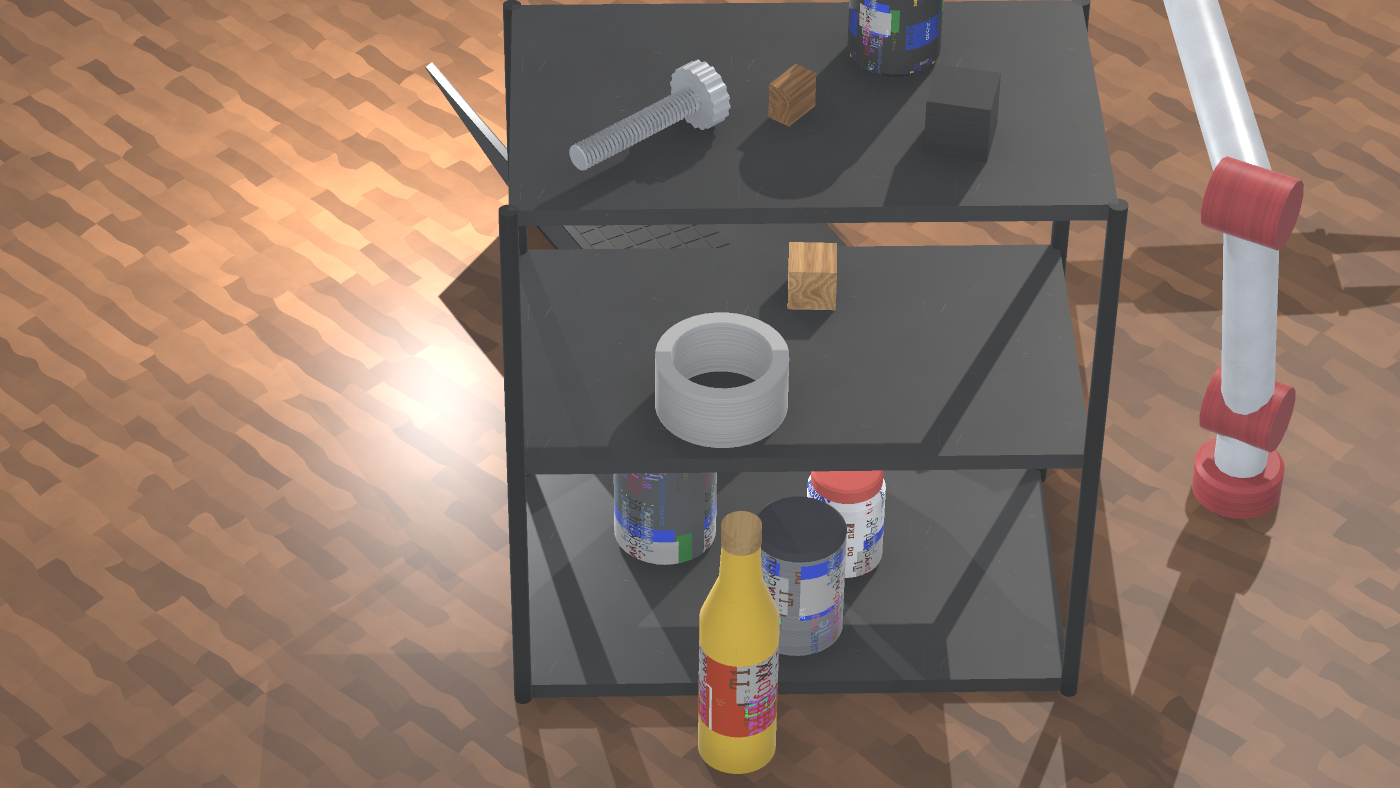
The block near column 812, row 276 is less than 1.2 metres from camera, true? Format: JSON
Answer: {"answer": false}
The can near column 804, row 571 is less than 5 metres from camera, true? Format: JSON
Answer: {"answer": true}
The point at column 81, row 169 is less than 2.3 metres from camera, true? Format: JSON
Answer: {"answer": false}
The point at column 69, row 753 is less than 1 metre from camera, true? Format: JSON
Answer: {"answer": false}
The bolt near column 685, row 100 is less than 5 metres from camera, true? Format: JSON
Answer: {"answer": true}
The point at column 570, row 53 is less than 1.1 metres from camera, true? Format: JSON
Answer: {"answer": false}
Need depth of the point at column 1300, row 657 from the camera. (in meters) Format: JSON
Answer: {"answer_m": 2.98}
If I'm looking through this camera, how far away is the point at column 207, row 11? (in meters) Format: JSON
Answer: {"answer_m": 3.64}
